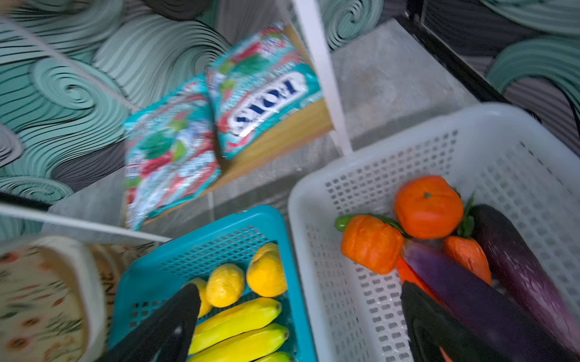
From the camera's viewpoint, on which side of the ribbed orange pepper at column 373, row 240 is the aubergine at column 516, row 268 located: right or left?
Right.

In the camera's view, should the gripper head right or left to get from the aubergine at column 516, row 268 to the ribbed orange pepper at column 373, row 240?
Left.

